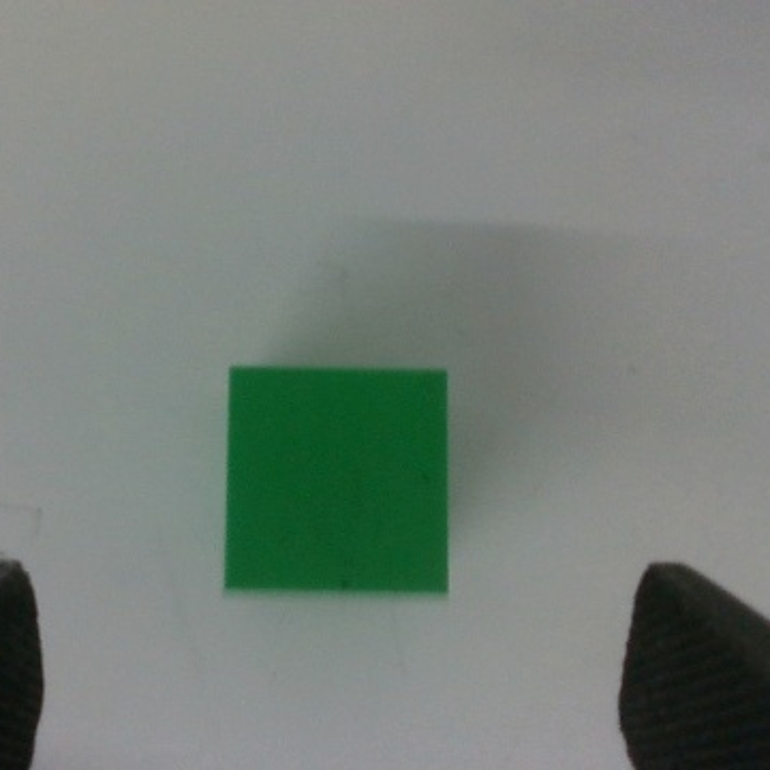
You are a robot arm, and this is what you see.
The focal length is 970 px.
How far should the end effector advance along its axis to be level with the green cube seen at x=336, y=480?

9.4 centimeters

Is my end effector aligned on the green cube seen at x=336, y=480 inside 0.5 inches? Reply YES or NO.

NO

